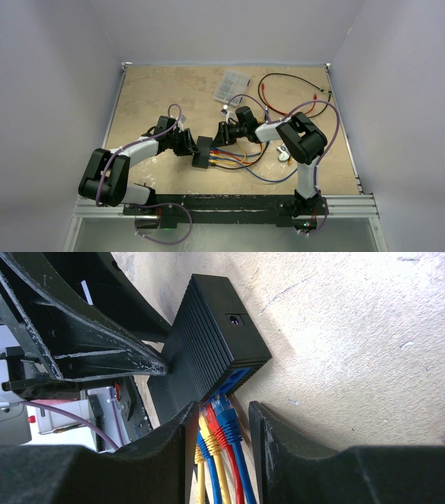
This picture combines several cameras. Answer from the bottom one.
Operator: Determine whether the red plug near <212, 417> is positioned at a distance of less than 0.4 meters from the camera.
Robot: Yep.
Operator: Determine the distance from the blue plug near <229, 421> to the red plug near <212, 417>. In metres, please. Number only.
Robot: 0.015
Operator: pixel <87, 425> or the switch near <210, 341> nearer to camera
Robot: switch near <210, 341>
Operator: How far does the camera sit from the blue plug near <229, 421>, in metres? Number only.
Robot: 0.155
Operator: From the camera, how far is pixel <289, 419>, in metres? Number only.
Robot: 0.131
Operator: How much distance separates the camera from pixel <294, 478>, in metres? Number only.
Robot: 0.054
